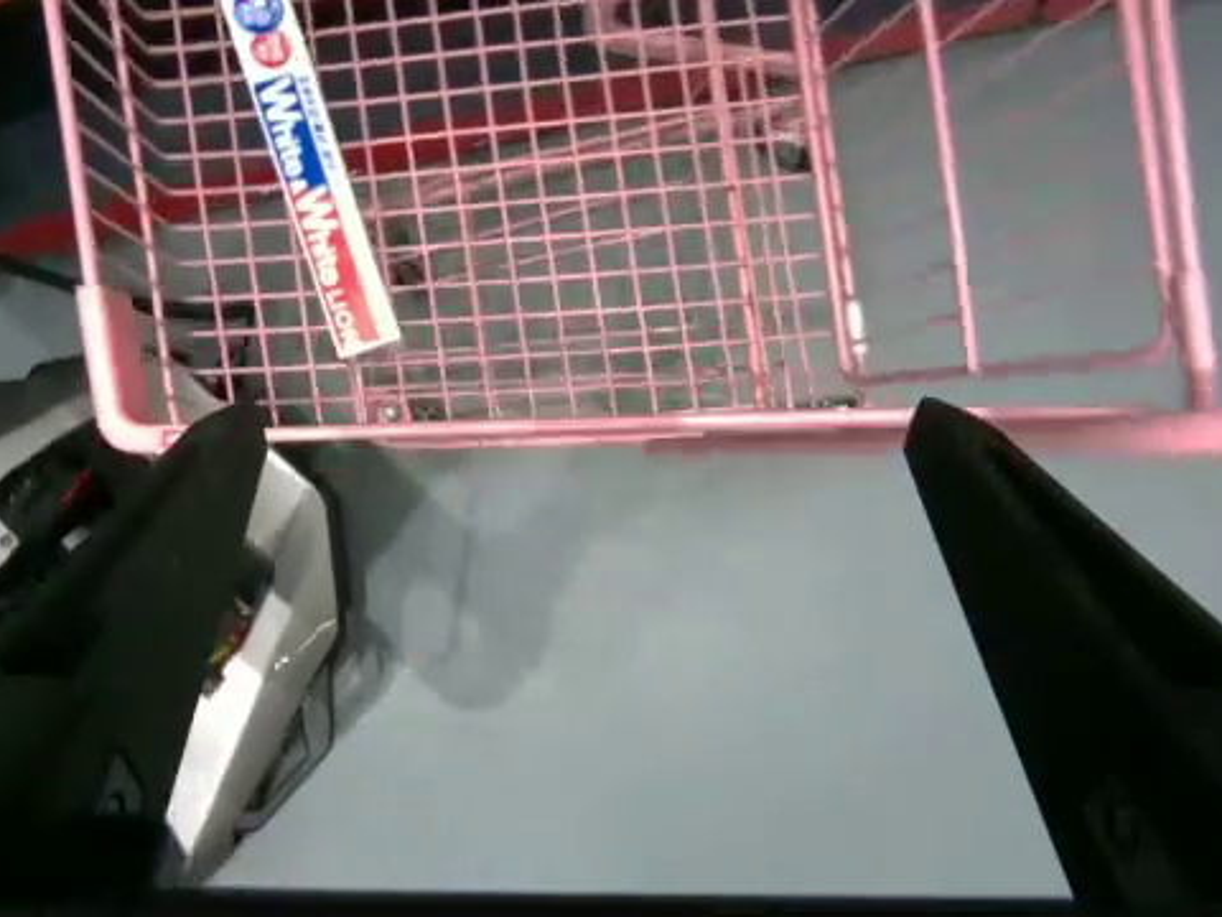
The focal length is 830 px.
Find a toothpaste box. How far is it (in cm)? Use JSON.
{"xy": [268, 36], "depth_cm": 48.0}
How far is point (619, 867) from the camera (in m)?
1.072
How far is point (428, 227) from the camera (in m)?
1.081
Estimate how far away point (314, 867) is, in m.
1.084
